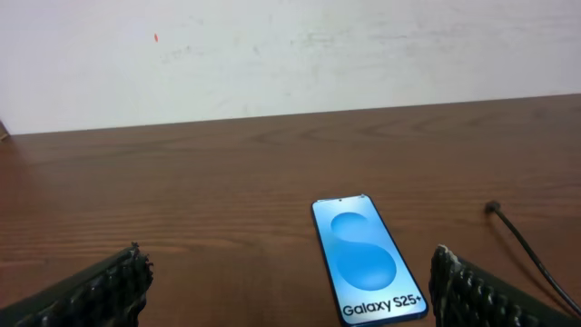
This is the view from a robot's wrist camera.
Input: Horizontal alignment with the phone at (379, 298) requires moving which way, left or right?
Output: Right.
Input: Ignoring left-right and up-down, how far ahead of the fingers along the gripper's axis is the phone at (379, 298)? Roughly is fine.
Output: Looks like 11 cm.
